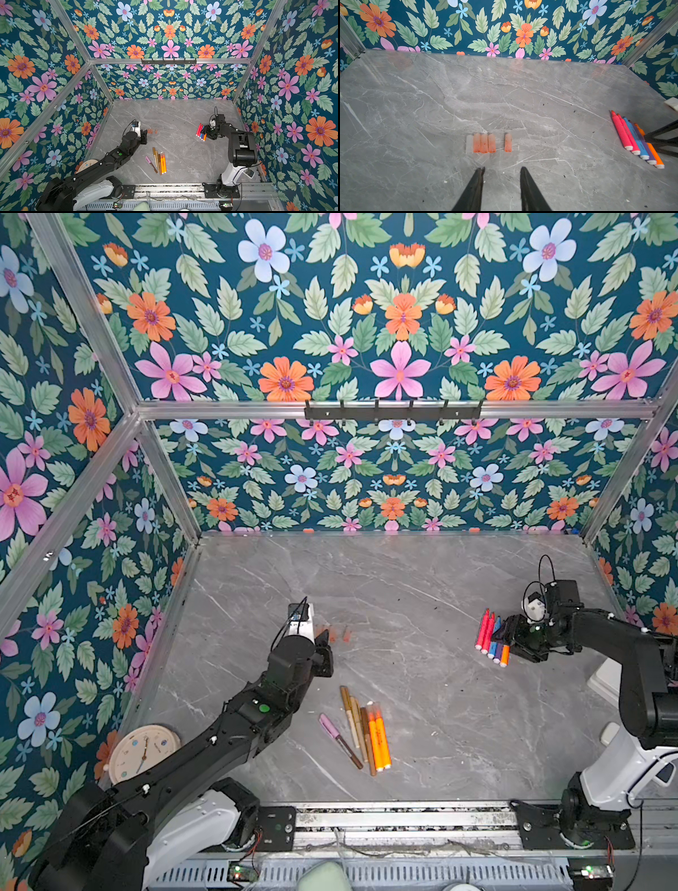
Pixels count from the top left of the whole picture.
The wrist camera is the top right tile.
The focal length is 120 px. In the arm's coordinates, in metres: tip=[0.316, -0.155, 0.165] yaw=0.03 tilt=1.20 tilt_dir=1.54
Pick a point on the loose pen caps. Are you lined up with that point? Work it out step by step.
Loose pen caps: pixel (484, 143)
Going straight down, the gripper lands at: (488, 199)
Error right in the picture ~ -0.015 m
Error up in the picture ~ 0.089 m
Picture right, in the arm's axes = (cos(yaw), sin(yaw)) = (cos(0.03), sin(0.03)) = (1.000, 0.030)
Picture up, in the arm's axes = (-sin(yaw), cos(yaw)) = (-0.030, 1.000)
Move = error right * picture right + error up * picture up = -0.015 * (1.000, 0.030) + 0.089 * (-0.030, 1.000) = (-0.018, 0.089) m
New position = tip + move = (0.316, -0.155) + (-0.018, 0.089) = (0.298, -0.066) m
Length of the move = sqrt((-0.018)**2 + 0.089**2) = 0.091 m
Lined up (within 0.02 m)? 0.091 >= 0.02, so no
